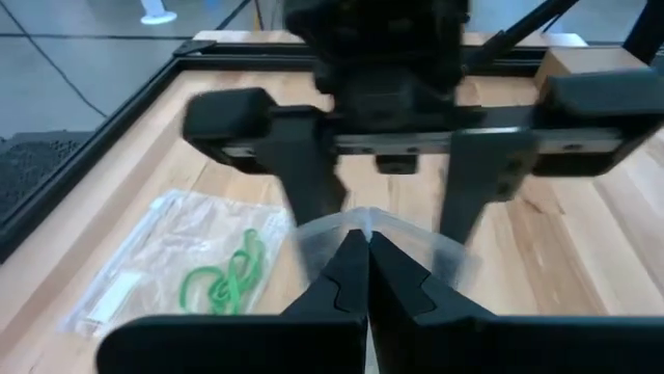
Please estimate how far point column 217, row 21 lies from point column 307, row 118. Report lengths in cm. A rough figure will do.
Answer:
334 cm
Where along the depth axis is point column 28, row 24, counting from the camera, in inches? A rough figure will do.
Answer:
120 in
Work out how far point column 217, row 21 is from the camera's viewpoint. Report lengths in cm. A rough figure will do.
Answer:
296 cm
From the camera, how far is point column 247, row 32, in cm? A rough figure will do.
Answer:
69 cm
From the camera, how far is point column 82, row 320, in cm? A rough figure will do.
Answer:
27 cm
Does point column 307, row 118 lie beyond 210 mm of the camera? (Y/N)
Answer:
N
